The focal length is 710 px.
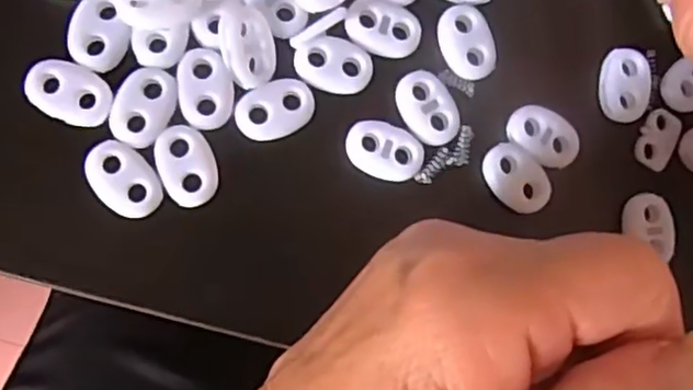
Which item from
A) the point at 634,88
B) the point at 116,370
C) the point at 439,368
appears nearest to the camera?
the point at 439,368

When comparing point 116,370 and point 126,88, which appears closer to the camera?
point 126,88

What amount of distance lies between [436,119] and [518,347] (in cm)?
9.4

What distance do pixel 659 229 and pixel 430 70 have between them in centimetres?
8.5

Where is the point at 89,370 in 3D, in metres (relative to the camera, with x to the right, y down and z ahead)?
(-0.134, 0.092, 0.372)

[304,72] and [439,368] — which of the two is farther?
[304,72]

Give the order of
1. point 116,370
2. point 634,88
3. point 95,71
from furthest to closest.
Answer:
point 116,370 → point 634,88 → point 95,71

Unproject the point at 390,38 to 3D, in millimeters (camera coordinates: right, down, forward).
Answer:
(13, -46, 209)

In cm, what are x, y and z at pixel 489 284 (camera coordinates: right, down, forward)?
(2.7, 1.7, 13.5)

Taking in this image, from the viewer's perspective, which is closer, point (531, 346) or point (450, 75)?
point (531, 346)

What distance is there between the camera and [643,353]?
0.145 metres

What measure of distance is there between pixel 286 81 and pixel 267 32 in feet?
0.048

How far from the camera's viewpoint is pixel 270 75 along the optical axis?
0.203 metres

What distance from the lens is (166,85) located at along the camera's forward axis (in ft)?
0.648

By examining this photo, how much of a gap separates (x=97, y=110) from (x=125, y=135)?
0.010m

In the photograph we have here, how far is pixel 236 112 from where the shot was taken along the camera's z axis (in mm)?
200

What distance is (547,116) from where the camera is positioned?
0.214 m

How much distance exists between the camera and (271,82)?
203 millimetres

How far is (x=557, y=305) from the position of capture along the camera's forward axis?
13.8cm

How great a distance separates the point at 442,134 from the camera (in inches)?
8.25

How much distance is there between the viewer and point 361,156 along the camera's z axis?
0.675 ft

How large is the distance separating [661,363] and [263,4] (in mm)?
137

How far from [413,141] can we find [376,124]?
0.040 feet
